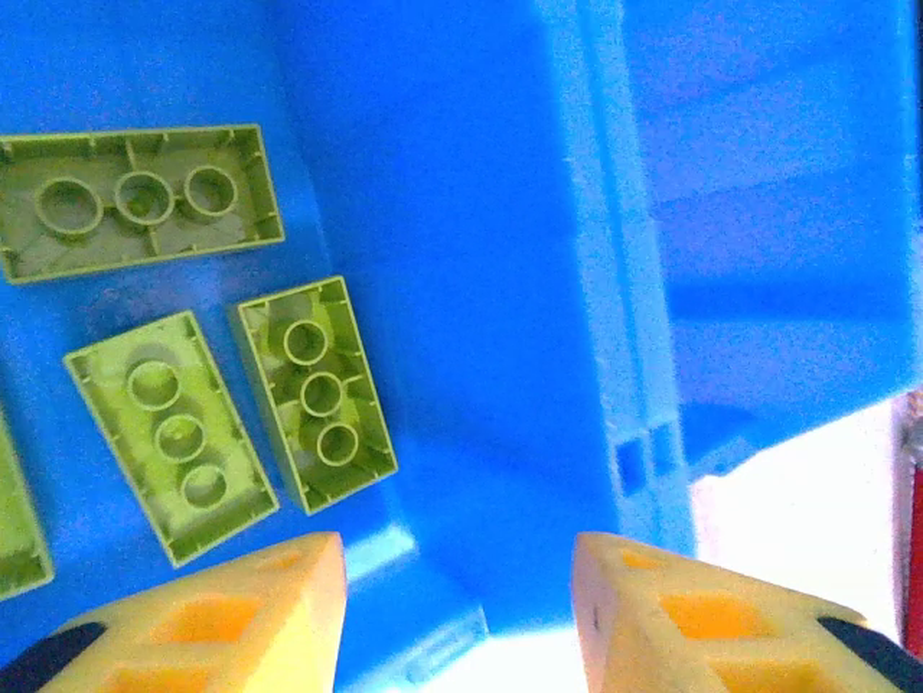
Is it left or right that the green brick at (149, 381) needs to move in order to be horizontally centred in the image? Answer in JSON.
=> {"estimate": "right"}
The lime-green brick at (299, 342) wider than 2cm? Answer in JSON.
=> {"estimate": true}
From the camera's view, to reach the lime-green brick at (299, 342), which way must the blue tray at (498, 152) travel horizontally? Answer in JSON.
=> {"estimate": "left"}
